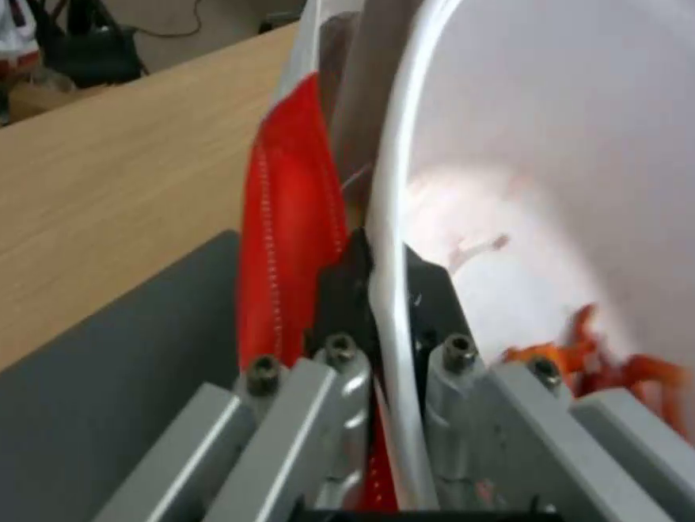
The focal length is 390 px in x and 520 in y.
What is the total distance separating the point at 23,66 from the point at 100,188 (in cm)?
139.2

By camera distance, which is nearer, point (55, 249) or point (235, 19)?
point (55, 249)

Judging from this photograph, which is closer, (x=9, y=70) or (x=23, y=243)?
(x=23, y=243)

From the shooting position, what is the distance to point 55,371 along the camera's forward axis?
32.8 centimetres

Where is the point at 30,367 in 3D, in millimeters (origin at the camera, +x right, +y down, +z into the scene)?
(-276, 69, 326)

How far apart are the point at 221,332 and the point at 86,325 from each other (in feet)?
0.400

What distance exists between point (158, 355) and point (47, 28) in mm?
1914

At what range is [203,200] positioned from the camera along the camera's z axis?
0.450 meters

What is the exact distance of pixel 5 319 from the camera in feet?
1.132

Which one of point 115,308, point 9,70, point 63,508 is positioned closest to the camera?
point 63,508

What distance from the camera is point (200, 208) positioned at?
0.443m

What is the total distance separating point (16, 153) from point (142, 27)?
1.926 meters

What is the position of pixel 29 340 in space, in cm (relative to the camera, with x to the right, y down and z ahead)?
(-28.9, 5.4, 34.0)

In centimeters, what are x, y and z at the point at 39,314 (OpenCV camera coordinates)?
(-28.9, 3.7, 35.3)

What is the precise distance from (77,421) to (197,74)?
395mm

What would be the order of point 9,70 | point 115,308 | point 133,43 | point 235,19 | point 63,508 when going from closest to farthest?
point 63,508 < point 115,308 < point 9,70 < point 133,43 < point 235,19

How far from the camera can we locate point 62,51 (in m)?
1.610

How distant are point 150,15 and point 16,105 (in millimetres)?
944

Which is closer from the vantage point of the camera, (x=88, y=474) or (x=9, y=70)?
(x=88, y=474)

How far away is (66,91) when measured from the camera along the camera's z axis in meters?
1.506

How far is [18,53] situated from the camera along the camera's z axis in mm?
1345

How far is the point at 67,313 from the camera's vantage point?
358mm

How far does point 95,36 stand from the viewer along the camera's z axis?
1.705 m
